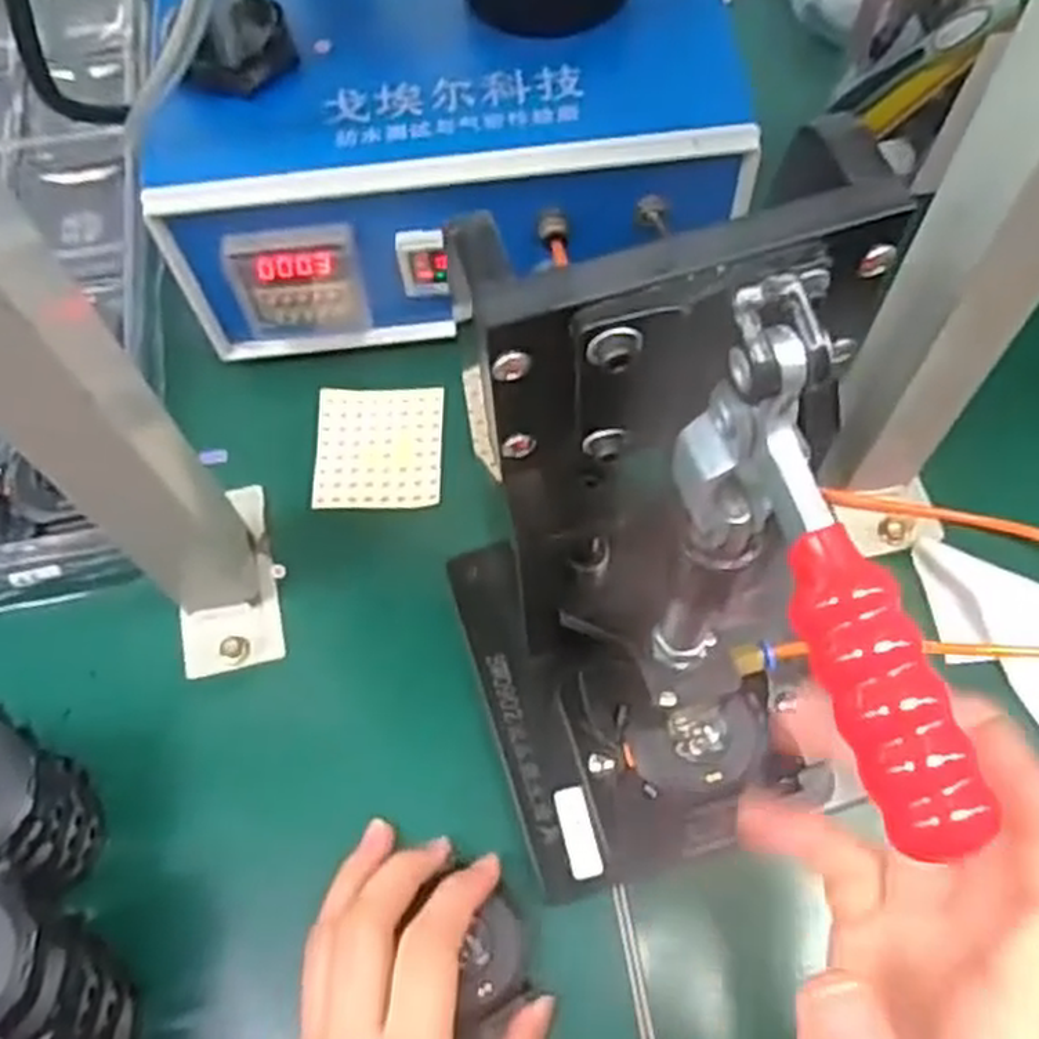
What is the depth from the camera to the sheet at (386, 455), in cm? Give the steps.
Edge pixels: (315, 448), (442, 448)
Actual size across the line of sight ~ 5.6 cm
Apparent size = 442 - 315 = 127 px
Focal length ~ 990 px
Depth = focal length * actual size / apparent size = 990 * 5.6 / 127 = 43.7 cm
